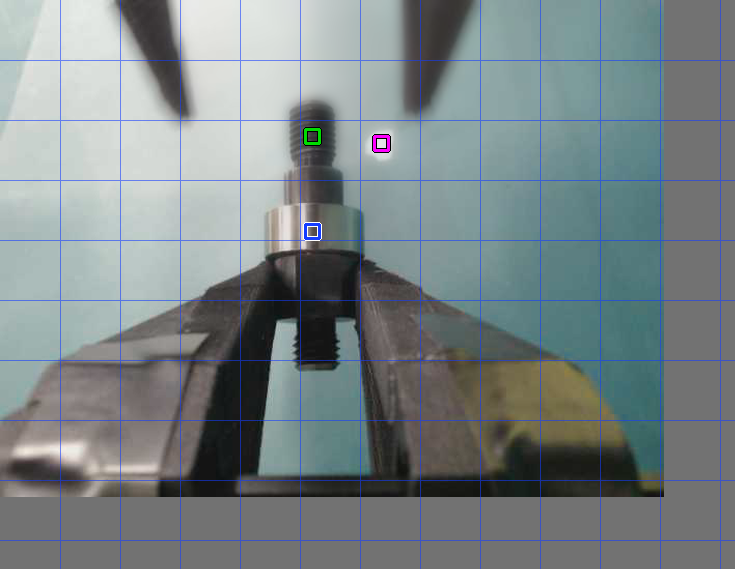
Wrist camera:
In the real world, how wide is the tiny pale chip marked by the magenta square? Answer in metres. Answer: Somewhere near 0.011 metres.
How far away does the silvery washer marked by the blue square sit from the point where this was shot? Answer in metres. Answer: I'd say 0.155 metres.
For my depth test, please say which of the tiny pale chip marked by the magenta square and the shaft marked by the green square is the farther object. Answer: The tiny pale chip is more distant.
